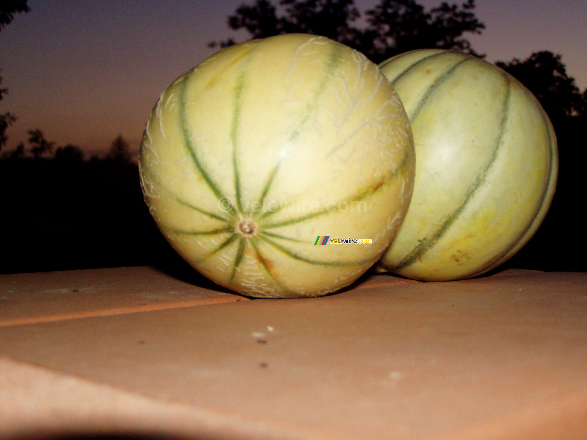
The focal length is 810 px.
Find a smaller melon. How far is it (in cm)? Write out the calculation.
Pixel: (278, 165)
Opposite edges: (144, 196), (409, 135)
Size in the image = √((409 - 144)² + (196 - 135)²) = 272 px
True size ≈ 13.0 cm
Depth = focal length × true size / size in the image = 810 × 13.0 / 272 = 38.7 cm
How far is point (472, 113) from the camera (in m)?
0.449
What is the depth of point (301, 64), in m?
0.392
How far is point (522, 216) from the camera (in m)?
0.458
